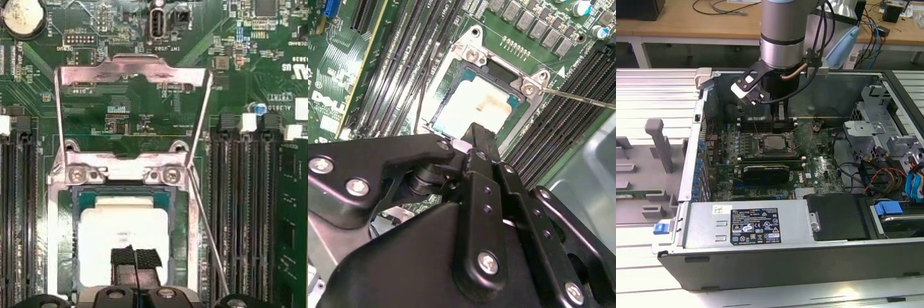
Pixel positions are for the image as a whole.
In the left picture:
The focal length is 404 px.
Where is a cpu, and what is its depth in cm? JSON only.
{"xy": [113, 234], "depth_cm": 19.5}
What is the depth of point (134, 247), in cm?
19.5
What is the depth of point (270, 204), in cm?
20.2
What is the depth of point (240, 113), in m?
0.206
